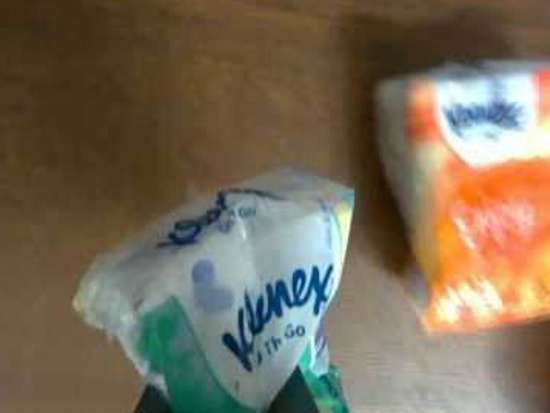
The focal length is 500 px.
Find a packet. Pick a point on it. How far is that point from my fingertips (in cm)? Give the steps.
Where the fingertips would meet: pixel (226, 384), depth ≈ 9.5 cm
Packet: pixel (479, 151), depth ≈ 14.0 cm
Ahead = object depth − fingertip depth = 14.0 − 9.5 = 4.5 cm
Right of the fingertips ≈ 7.1 cm
Down from the fingertips ≈ -4.9 cm
Straight-line distance = √(ahead² + right² + down²) = √(4.5² + 7.1² + (-4.9)²) = 9.7 cm
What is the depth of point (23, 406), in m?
0.173
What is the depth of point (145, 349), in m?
0.073
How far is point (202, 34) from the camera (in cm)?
15.4
